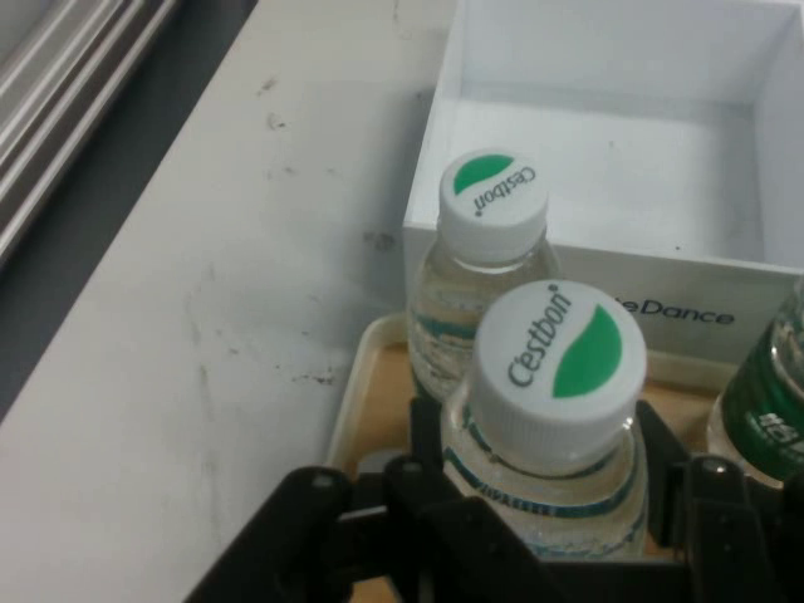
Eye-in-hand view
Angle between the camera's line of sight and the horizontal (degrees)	57
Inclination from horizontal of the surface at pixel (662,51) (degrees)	89
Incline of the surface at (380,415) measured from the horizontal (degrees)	1
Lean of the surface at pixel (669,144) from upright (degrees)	89
